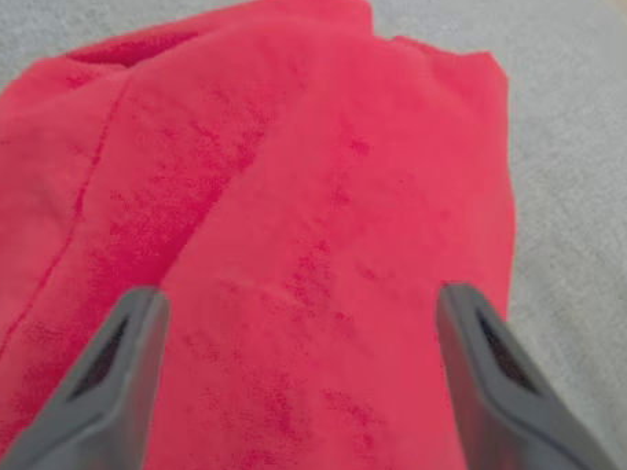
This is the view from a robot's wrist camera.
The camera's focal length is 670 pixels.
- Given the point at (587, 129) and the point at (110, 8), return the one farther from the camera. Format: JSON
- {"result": "point at (587, 129)"}
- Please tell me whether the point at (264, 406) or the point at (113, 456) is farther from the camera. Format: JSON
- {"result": "point at (264, 406)"}
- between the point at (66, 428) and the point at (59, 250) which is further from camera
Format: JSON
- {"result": "point at (59, 250)"}
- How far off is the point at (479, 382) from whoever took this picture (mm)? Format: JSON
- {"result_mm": 86}
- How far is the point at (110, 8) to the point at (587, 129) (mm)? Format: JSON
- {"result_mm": 285}
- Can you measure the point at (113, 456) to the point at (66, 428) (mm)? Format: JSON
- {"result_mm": 8}
